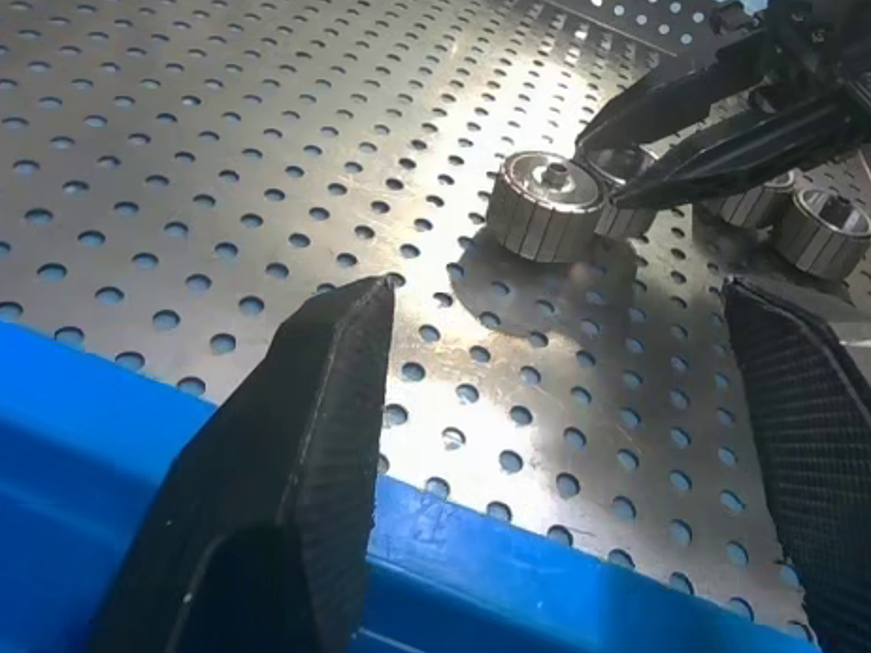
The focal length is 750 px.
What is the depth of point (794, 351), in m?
0.09
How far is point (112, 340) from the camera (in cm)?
16.7
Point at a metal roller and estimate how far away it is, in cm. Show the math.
Location: (545, 202)
Edge pixels: (492, 190), (595, 224)
Span in pixels = sqrt((595 - 492)**2 + (224 - 190)**2) = 108 px
True span ~ 3.5 cm
Depth = focal length * true span / span in pixels = 750 * 3.5 / 108 = 24.3 cm
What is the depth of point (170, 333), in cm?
17.4
